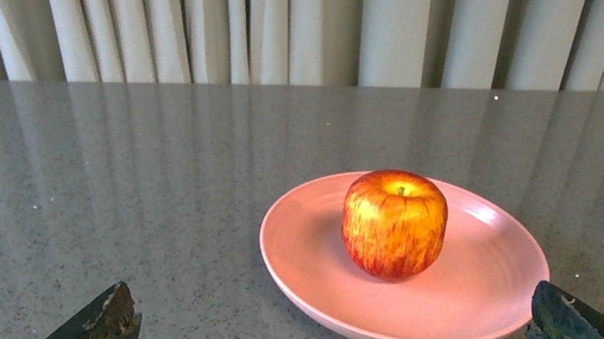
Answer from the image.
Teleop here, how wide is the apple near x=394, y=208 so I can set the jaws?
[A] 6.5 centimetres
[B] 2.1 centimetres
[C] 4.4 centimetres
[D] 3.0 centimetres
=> [A] 6.5 centimetres
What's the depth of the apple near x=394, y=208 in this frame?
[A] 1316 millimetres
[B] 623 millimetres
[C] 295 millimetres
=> [C] 295 millimetres
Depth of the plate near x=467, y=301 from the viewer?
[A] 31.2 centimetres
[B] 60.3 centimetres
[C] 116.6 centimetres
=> [A] 31.2 centimetres
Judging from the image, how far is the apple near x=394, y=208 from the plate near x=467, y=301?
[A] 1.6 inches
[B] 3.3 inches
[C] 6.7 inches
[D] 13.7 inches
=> [B] 3.3 inches
